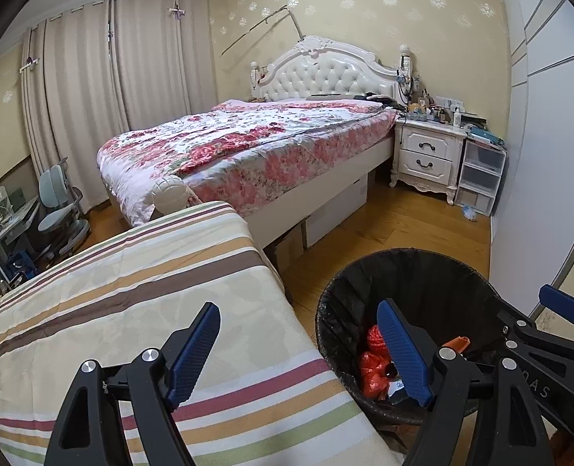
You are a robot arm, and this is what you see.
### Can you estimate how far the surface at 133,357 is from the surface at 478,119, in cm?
212.4 centimetres.

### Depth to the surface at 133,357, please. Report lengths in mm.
159 millimetres.

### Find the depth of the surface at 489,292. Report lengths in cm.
24.7 centimetres.

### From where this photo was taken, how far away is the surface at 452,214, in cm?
136.3 centimetres.

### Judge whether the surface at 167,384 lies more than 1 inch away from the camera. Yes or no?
Yes.

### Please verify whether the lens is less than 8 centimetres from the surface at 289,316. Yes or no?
No.

